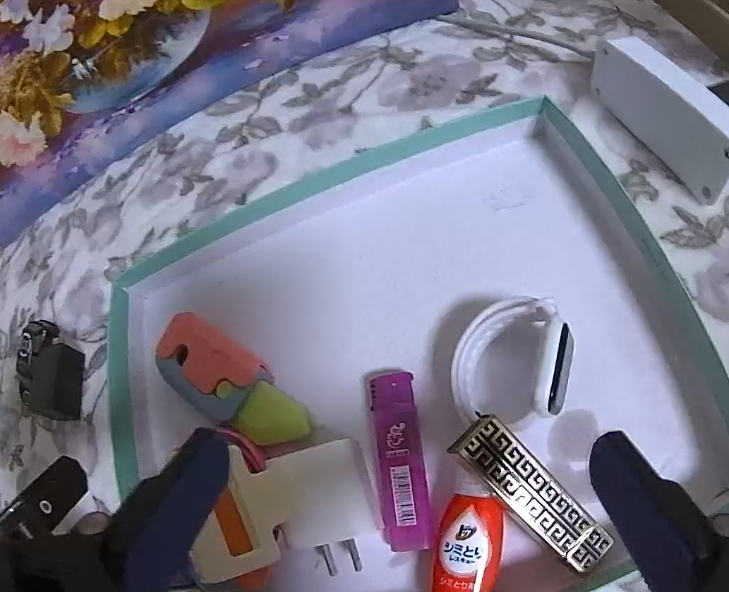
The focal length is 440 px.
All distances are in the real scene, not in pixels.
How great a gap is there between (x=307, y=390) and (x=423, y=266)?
8.7cm

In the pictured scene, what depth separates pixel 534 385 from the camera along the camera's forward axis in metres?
0.154

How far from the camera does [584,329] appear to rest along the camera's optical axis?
0.610 feet

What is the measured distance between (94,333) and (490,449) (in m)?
0.293

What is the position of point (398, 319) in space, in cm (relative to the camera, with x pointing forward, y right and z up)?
(21.6, 1.7, -1.2)

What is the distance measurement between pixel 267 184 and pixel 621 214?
0.722 feet

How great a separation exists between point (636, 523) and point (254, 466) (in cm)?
16.4

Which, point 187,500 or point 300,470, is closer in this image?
point 187,500

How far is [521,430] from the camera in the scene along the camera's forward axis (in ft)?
0.580

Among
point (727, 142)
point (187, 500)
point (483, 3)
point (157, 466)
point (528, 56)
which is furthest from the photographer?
point (483, 3)

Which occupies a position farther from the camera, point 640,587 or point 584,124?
point 584,124

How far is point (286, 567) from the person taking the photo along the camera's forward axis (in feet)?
0.594

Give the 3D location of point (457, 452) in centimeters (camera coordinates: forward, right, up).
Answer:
(15.0, 3.4, -5.8)

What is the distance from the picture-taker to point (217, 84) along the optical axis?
343 millimetres

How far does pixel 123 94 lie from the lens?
0.325 metres

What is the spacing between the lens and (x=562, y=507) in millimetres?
140

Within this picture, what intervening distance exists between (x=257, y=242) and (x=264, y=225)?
1.3cm

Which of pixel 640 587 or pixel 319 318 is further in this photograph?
pixel 319 318

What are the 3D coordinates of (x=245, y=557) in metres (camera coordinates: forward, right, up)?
(0.139, -0.047, -0.099)

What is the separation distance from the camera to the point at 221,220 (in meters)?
0.244

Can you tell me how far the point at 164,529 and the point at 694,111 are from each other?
277 mm

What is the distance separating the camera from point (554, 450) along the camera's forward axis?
6.65 inches

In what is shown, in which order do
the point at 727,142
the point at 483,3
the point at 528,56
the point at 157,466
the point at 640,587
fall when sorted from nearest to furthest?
1. the point at 640,587
2. the point at 727,142
3. the point at 157,466
4. the point at 528,56
5. the point at 483,3
